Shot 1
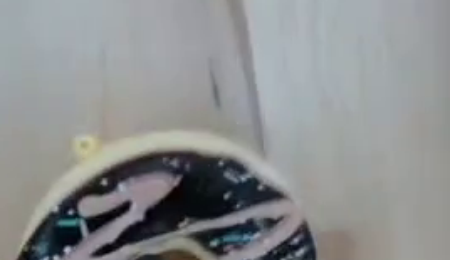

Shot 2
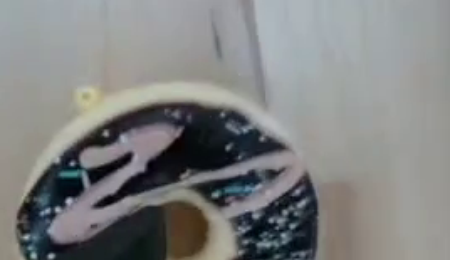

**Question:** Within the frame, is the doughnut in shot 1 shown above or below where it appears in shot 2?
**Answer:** Below.

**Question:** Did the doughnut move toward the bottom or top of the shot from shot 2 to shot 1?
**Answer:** Bottom.

